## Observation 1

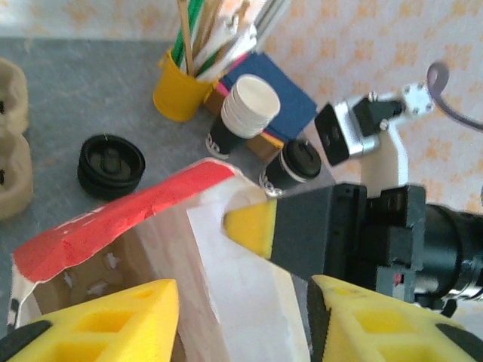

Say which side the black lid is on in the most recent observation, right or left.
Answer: left
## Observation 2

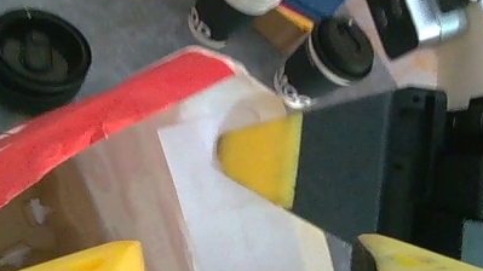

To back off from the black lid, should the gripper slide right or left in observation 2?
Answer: right
